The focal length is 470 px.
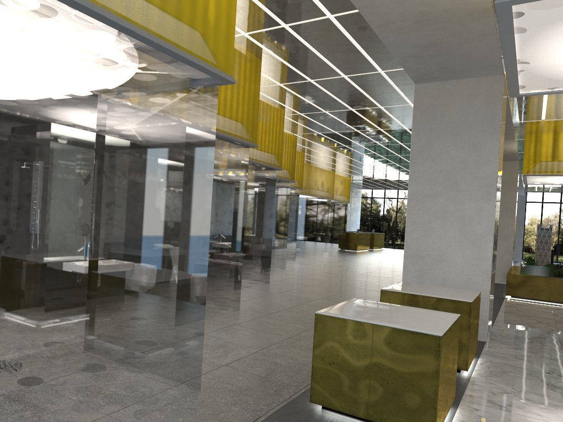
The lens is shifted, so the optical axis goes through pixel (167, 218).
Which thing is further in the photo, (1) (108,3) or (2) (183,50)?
(2) (183,50)

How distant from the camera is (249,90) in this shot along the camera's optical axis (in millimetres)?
10637

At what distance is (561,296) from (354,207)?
3272cm

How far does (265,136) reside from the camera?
14775mm

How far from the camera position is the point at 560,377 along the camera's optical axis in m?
7.35

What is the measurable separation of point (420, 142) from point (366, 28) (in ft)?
9.67

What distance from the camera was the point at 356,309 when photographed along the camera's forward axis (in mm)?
5771

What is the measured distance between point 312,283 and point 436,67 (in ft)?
30.1

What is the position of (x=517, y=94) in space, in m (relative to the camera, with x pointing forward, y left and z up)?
(6.50, -4.85, 1.71)

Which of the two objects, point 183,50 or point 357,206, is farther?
point 357,206

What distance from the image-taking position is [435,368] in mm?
4671

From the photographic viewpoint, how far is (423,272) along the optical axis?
10.1m

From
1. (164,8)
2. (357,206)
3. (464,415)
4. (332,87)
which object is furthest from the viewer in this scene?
(357,206)

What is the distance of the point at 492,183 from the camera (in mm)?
9430

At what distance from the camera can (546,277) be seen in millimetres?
15361

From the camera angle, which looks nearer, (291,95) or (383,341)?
(383,341)

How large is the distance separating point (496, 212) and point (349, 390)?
673 cm

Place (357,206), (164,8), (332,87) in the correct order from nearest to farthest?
(164,8) → (332,87) → (357,206)

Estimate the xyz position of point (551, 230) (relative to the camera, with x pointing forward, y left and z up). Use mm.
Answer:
(17042, -13954, -449)

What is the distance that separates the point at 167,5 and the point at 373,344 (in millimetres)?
4160

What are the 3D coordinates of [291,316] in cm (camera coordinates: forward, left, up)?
(1075, -282, -225)

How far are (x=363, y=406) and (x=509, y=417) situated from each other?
2061 millimetres

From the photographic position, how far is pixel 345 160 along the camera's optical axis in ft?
89.9
